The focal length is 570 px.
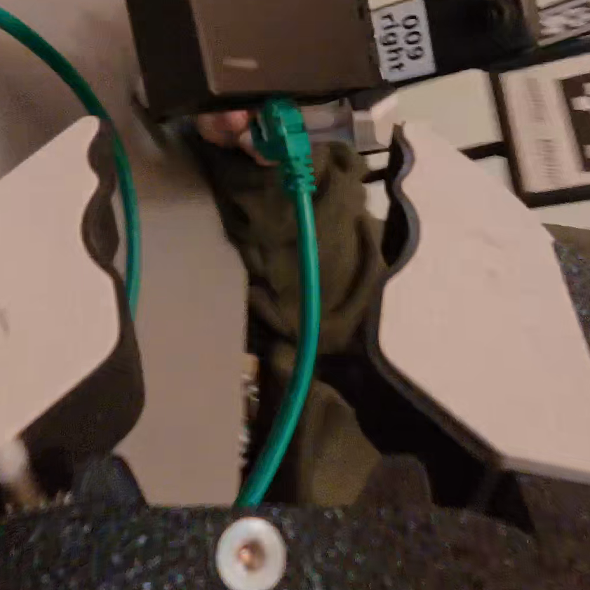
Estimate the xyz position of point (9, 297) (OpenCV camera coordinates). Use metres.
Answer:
(-0.040, 0.000, 0.078)

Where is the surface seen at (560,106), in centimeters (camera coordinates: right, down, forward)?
(37.9, -27.3, 79.6)

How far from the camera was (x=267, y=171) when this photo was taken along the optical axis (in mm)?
333

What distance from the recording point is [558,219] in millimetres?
2662

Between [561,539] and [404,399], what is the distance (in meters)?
0.020

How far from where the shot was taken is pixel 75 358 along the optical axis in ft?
0.237

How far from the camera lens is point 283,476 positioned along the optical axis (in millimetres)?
384

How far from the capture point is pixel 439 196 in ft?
0.326

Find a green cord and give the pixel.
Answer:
(310, 285)

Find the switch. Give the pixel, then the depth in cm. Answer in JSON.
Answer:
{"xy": [237, 13], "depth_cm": 12.5}

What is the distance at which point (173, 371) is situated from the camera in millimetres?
282

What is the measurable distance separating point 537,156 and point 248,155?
0.613 m

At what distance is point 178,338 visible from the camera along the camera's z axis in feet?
0.948

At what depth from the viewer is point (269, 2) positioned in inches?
5.37
